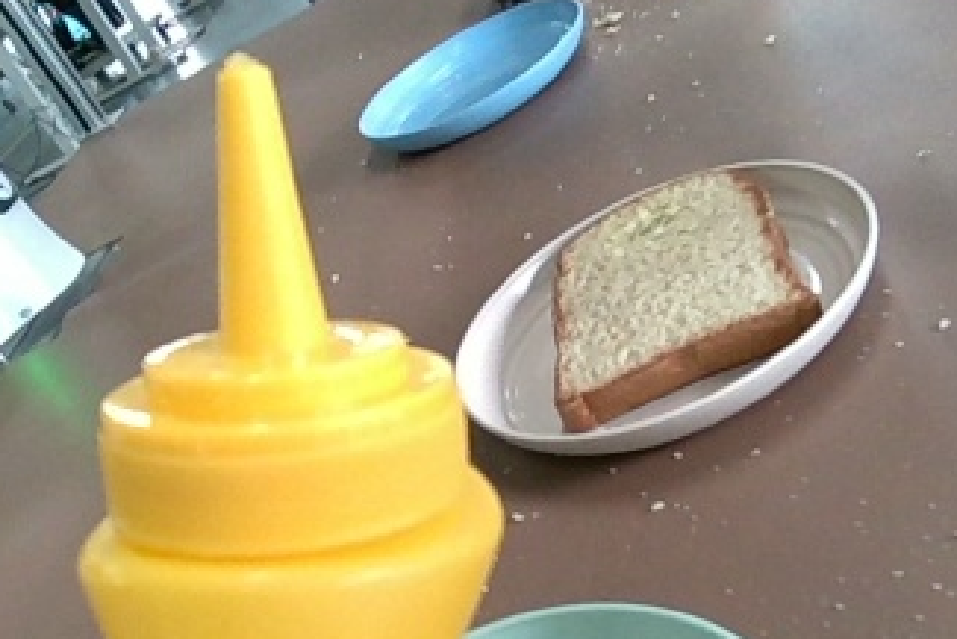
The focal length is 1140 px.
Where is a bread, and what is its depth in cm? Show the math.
Location: (681, 284)
Edges: (555, 337), (783, 241)
Size in the image = √((783 − 555)² + (337 − 241)²) = 247 px
Actual size ≈ 10.8 cm
Depth = focal length × actual size / size in the image = 1140 × 10.8 / 247 = 49.8 cm
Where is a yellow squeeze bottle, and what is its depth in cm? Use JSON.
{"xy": [287, 560], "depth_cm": 10.5}
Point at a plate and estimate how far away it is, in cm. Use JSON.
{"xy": [505, 363], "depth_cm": 55.3}
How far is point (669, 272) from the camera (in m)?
0.516
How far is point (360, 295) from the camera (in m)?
0.741
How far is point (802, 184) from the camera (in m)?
0.527
